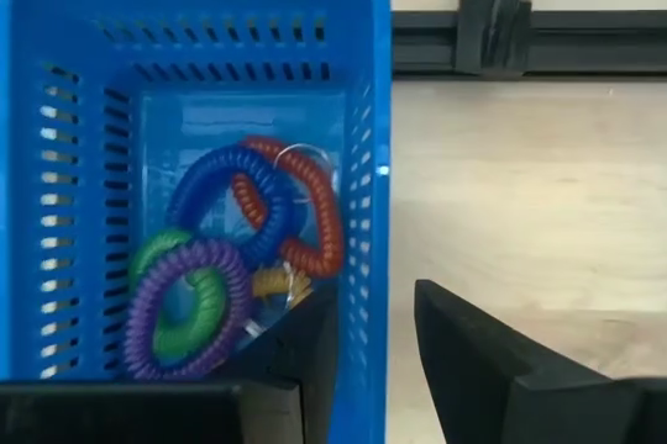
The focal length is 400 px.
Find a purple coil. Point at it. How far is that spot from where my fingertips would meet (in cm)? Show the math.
Where the fingertips would meet: at (380, 295), depth ≈ 11.0 cm
Purple coil: at (201, 253), depth ≈ 14.7 cm
Ahead = object depth − fingertip depth = 14.7 − 11.0 = 3.7 cm
Right of the fingertips ≈ -6.2 cm
Down from the fingertips ≈ -0.9 cm
Distance = √(ahead² + right² + down²) = √(3.7² + (-6.2)² + (-0.9)²) = 7.3 cm
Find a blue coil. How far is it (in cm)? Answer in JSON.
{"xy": [230, 160], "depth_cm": 15.5}
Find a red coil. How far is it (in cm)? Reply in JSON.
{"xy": [320, 263], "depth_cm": 15.0}
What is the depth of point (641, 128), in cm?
16.1
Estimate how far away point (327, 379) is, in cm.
8.4
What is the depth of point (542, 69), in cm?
15.0
